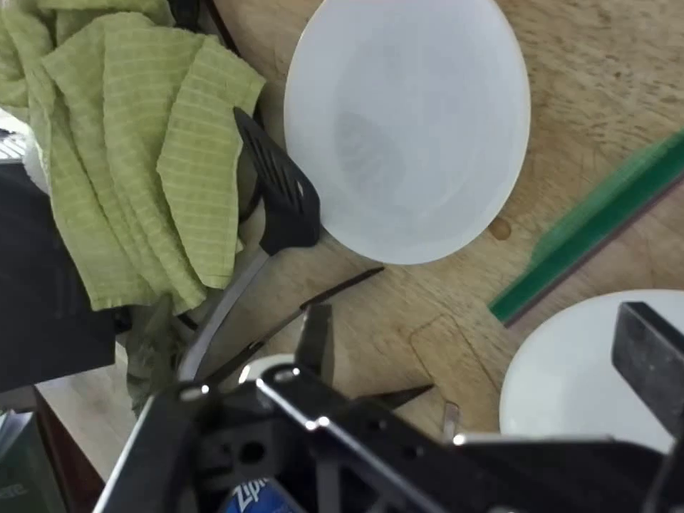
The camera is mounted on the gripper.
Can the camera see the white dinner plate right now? Yes
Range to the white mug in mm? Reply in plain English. I can't spot any white mug.
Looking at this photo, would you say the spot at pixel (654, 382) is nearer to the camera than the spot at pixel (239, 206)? Yes
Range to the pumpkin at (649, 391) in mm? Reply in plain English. I can't see the pumpkin here.
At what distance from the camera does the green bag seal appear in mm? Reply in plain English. In camera coordinates, the green bag seal has a depth of 244 millimetres.
